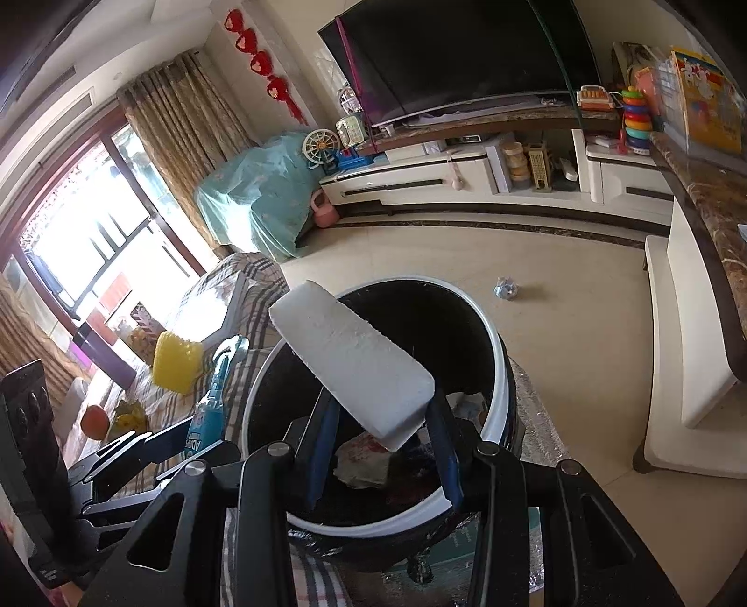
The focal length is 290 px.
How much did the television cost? The photo can't show what the television cost, so I can't tell.
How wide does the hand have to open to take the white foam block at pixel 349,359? Approximately 2.9cm
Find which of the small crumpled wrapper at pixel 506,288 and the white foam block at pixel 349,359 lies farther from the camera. The small crumpled wrapper
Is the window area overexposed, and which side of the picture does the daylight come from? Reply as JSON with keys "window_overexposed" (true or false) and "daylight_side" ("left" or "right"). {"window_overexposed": true, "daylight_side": "left"}
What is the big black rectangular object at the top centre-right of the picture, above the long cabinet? It is a flat-screen television.
